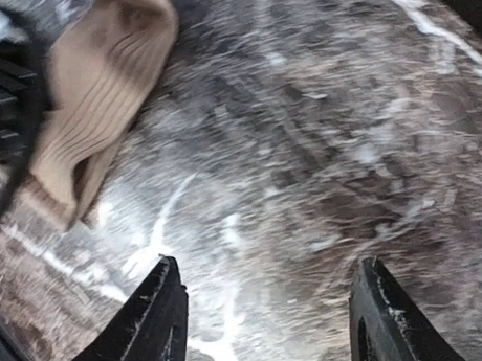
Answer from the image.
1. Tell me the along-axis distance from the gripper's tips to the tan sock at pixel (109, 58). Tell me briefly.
Something like 14.0 centimeters.
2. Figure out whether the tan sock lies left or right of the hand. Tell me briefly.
Confirmed: left.
